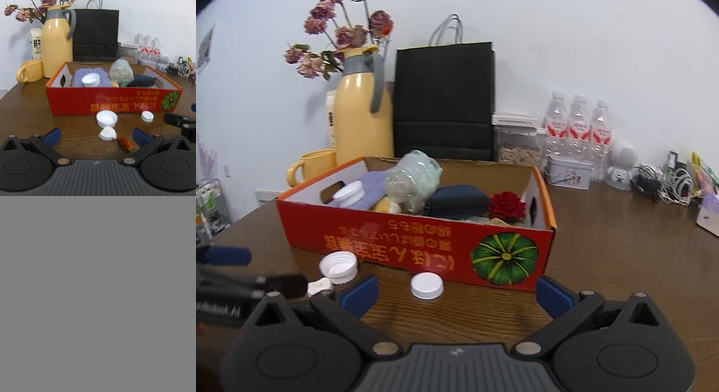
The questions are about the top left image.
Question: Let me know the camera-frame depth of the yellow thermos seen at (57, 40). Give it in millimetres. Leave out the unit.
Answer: 367

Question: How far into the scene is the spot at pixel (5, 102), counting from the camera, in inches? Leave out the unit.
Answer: 10.7

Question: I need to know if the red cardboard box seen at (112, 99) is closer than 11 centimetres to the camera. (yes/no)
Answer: No.

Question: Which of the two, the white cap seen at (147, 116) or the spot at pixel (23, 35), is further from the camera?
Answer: spot at pixel (23, 35)

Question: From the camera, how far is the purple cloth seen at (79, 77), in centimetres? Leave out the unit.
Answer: 30.2

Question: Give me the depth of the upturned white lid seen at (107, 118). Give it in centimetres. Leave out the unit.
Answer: 21.3

